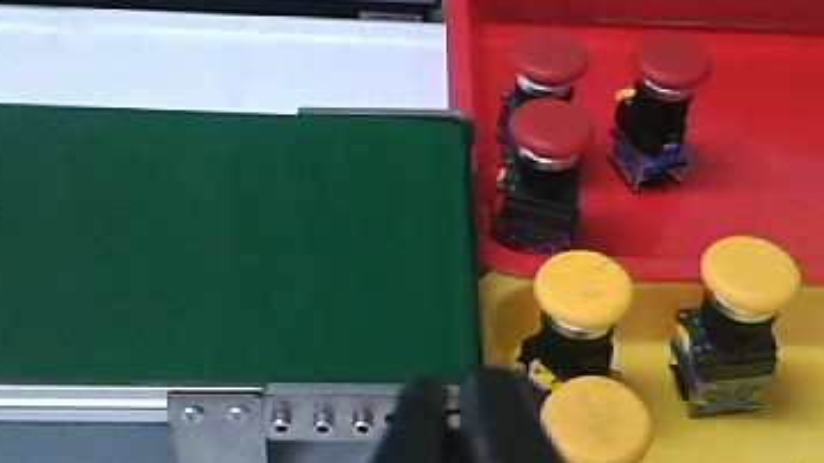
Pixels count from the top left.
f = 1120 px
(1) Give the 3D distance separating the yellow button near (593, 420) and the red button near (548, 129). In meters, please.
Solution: Around 0.151 m.
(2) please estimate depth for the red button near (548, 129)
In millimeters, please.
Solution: It's about 494 mm away.
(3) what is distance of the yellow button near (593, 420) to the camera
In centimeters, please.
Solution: Somewhere near 38.2 cm.
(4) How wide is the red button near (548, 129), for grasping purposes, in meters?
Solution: My estimate is 0.036 m.
